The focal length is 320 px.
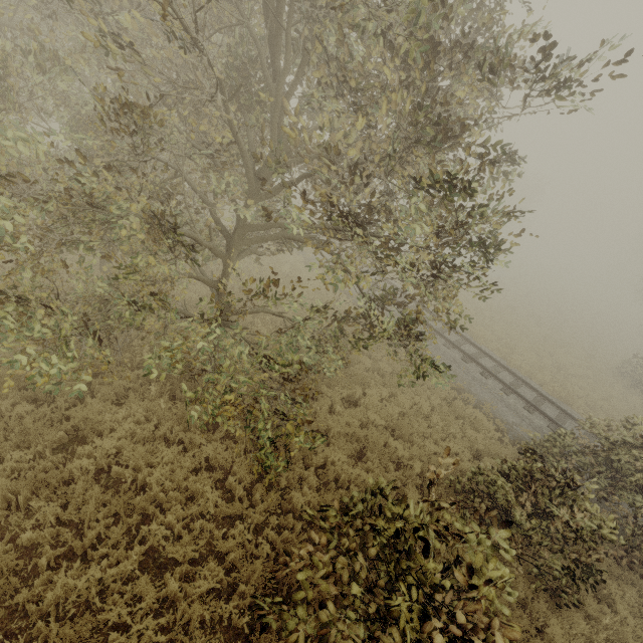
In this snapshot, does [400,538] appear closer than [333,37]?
Yes

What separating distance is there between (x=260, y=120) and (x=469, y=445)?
1055 cm

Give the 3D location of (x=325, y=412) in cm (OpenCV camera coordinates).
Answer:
(10, 259, 917)

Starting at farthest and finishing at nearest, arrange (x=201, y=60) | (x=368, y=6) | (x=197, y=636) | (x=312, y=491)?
(x=312, y=491), (x=201, y=60), (x=197, y=636), (x=368, y=6)

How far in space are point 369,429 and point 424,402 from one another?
2.60 m

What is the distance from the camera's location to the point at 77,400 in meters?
7.05

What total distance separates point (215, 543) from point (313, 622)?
118 inches

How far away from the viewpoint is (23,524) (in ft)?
16.9

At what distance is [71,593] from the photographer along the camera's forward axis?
4684mm

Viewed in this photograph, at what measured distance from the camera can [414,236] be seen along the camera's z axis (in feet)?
14.4

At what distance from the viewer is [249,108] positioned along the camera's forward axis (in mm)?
6711

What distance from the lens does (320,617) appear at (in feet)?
10.9

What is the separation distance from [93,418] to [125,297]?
330 cm

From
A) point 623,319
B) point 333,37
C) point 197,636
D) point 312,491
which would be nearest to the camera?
point 333,37

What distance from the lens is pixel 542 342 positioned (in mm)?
21375

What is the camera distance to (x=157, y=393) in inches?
306

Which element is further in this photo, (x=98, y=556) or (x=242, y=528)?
(x=242, y=528)

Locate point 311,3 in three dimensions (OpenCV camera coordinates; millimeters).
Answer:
(-147, -4899, 4953)

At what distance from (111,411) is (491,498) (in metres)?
8.53

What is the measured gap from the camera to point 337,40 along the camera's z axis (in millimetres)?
4199

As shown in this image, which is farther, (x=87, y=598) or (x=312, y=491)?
(x=312, y=491)

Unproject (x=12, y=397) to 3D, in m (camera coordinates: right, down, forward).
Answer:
(-6.29, 1.54, 6.55)
